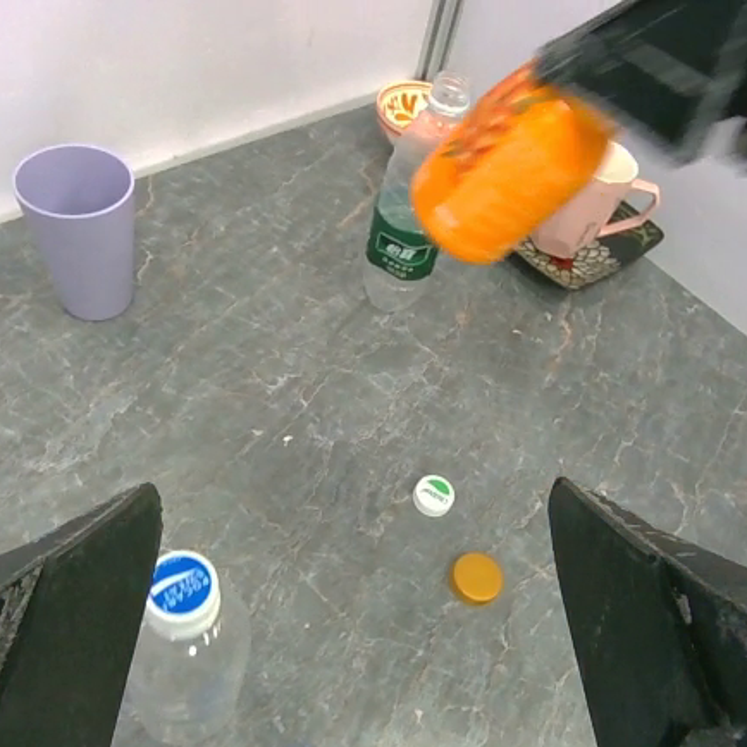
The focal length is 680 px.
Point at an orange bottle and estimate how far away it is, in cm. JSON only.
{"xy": [530, 145], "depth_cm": 28.4}
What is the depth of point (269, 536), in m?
0.511
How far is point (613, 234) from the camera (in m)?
0.781
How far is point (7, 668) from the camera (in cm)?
8.6
